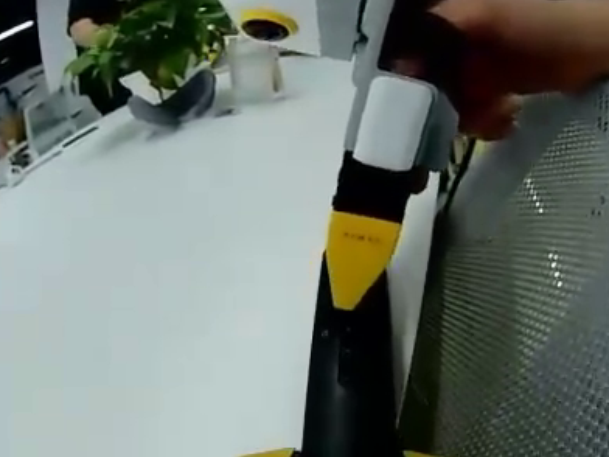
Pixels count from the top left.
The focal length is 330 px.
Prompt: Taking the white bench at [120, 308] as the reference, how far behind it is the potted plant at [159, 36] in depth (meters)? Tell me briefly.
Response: It's 0.298 m deeper.

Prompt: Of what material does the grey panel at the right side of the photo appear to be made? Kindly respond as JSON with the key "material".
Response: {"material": "metal"}

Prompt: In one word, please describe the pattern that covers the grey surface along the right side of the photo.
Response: Dotted

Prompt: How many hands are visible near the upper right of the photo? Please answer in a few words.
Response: One hand

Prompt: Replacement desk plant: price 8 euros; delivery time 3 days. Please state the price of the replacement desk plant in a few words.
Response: 8 euros

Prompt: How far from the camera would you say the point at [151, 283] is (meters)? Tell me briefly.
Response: I'd estimate 0.218 m.

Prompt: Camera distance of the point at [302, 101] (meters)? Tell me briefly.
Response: I'd estimate 0.576 m.

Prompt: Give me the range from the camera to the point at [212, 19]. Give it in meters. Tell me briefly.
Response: Its depth is about 0.540 m.

